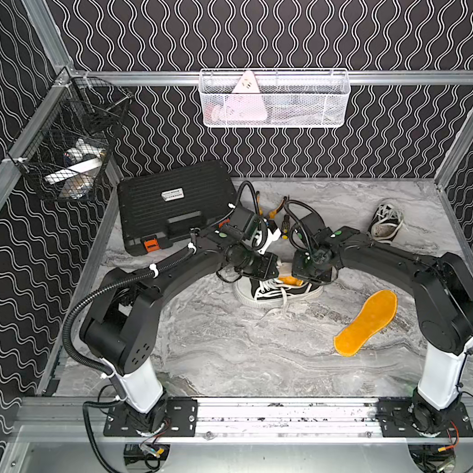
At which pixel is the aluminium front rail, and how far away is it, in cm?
(46, 421), 75.6 cm
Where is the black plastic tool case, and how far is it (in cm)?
(155, 209), 105.7 cm
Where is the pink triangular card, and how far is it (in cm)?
(238, 108), 89.6 cm
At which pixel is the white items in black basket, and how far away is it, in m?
(76, 181), 0.839 m
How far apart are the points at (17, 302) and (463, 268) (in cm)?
89.6
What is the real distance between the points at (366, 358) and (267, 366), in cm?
24.8
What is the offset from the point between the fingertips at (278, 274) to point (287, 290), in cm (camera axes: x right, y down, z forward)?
2.4, 4.2, 0.4
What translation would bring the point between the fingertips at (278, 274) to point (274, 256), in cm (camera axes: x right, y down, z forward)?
-1.4, -5.7, -9.0
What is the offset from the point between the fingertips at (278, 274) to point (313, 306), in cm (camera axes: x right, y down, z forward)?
9.8, 9.9, 5.9
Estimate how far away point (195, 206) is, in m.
1.069
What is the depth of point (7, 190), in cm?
68.6
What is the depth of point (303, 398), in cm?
79.2
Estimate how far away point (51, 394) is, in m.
0.811
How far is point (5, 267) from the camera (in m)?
0.723
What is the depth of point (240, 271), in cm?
76.9
